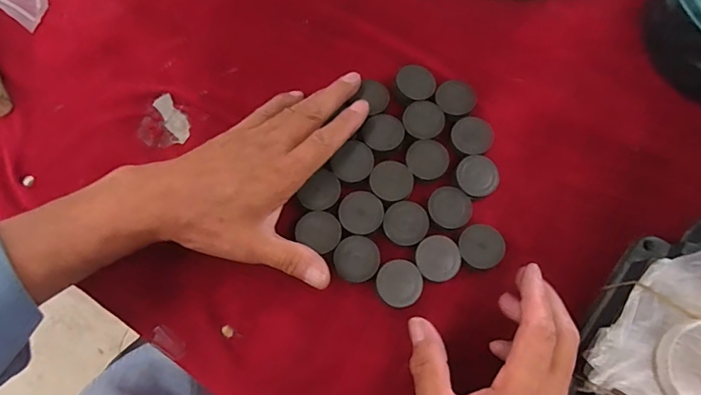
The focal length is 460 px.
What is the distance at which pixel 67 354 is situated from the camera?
101.2 cm

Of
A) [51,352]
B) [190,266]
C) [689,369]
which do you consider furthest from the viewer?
[51,352]

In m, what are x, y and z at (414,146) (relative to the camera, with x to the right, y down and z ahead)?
(0.050, -0.040, 0.360)

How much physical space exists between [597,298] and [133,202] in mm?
328

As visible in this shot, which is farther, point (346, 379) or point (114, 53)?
point (114, 53)

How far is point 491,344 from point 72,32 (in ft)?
1.396

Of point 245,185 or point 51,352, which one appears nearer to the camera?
point 245,185

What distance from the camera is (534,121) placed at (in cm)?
38.0

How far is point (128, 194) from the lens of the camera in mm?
297

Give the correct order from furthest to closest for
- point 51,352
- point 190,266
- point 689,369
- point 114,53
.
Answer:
point 51,352 → point 114,53 → point 190,266 → point 689,369

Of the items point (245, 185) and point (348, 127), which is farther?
point (348, 127)

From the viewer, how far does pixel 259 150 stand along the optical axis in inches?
12.95

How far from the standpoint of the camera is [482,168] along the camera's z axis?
1.145 ft

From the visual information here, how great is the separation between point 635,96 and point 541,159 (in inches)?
4.03

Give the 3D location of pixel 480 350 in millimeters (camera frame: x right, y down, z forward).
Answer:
(90, 106, 318)

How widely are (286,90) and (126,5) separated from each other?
6.59 inches

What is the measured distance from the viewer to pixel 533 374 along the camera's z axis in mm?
254

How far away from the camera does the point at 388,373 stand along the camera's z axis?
313mm

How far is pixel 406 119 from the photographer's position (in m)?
0.367

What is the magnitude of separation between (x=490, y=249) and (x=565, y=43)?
0.668 ft

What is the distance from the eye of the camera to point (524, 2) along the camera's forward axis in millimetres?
418

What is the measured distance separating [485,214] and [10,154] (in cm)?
37.6

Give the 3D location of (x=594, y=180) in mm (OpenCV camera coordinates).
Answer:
(197, -14, 370)
